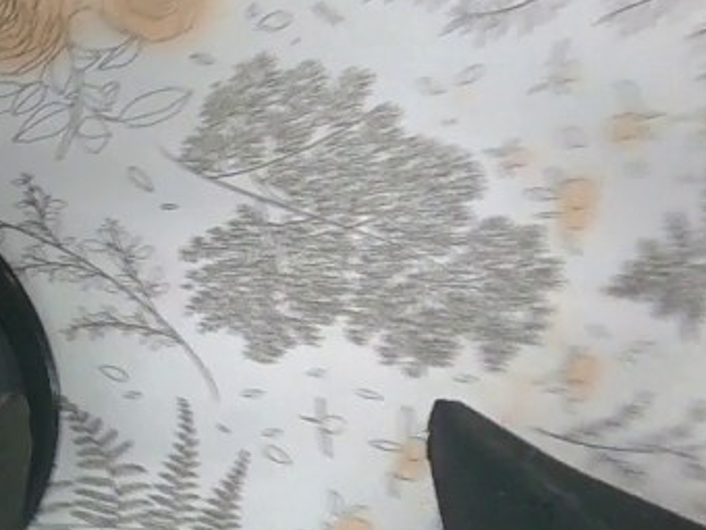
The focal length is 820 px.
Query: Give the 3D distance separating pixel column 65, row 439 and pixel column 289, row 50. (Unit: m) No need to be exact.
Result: Just about 0.13 m.
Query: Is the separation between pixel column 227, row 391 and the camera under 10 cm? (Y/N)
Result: N
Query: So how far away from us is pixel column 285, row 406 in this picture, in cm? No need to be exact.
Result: Looks like 26 cm.
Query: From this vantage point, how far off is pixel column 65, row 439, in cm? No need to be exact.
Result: That's 24 cm.
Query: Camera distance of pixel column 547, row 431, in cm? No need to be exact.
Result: 29 cm from the camera.
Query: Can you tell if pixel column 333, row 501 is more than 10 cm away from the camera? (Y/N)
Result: Y
